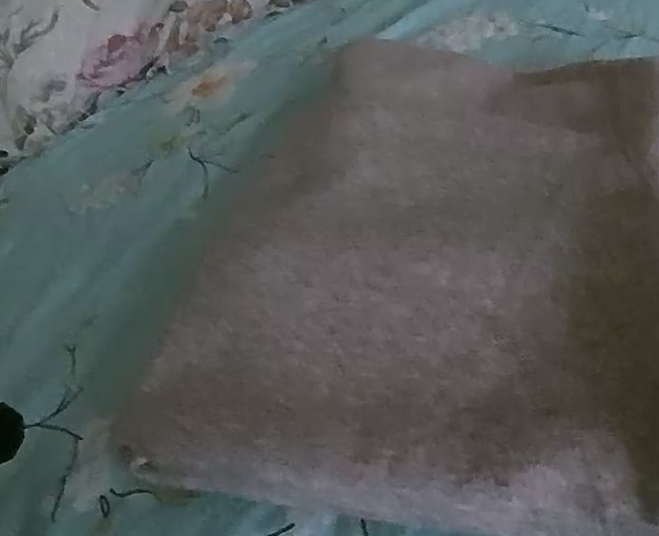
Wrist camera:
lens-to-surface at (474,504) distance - 17 centimetres
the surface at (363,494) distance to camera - 19 centimetres
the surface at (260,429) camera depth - 21 centimetres
